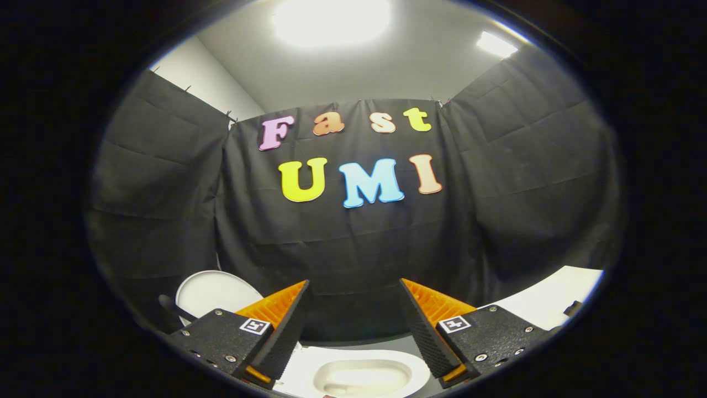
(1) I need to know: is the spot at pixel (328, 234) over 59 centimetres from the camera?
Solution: Yes
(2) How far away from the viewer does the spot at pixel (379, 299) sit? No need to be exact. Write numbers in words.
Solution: Ninety-three centimetres
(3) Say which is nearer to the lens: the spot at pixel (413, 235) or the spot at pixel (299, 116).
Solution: The spot at pixel (413, 235)
